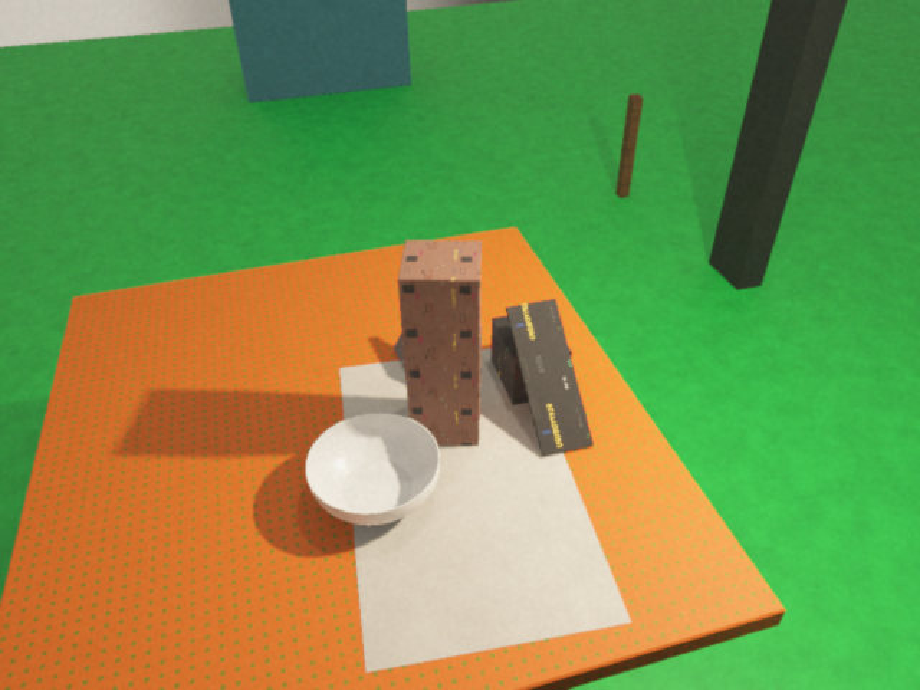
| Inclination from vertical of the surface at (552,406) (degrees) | 52 deg |
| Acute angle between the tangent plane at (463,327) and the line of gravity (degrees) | 0 deg |
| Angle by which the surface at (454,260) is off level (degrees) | 0 deg |
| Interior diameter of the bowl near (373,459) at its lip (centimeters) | 14.1 centimetres |
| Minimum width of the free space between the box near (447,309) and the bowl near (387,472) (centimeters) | 0.7 centimetres |
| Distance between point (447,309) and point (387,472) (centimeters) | 21.3 centimetres |
